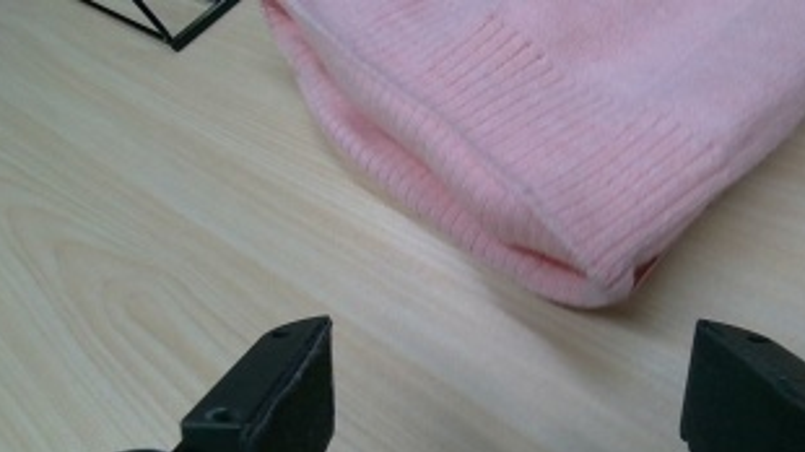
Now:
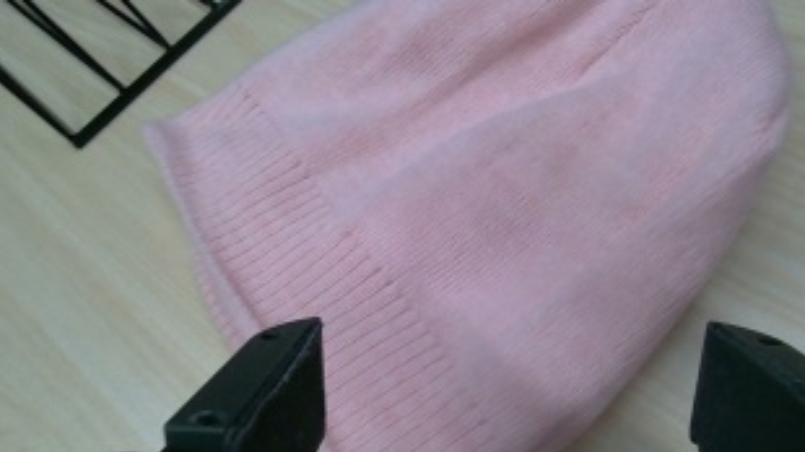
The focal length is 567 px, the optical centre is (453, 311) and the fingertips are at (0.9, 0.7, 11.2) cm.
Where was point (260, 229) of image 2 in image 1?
[396, 32]
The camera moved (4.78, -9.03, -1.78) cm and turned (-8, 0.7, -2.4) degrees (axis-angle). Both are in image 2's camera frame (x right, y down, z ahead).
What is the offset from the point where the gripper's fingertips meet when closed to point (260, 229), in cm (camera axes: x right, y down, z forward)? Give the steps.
In image 1: (396, 32)
Lens distortion: small
Without the rotation = (396, 32) rotated by (8, -0.7, 2.4) degrees = (398, -77)
Parallax in y = -77 - 229 = -306 px
Pixels from centre = -77 - 311 = -388 px
Depth = (focal length * move down - pixels from centre * move ahead) / parallax = (567 * (-9.03) - (-388) * (-1.78)) / (-306) = (-5120.01 - 690.64) / (-306) = -5810.65 / (-306) = 19.0 cm
Right of the camera = (x - centre x) * depth / focal length = (260 - 453) * 19.0 / 567 = -6.5 cm
Down from the camera = (y - centre y) * depth / focal length = (229 - 311) * 19.0 / 567 = -2.7 cm
Offset = (right, down, depth) - fingertips = (-6.5, -2.7, 19.0) - (0.9, 0.7, 11.2) = (-7.4, -3.4, 7.8) cm
Between the fingers? no
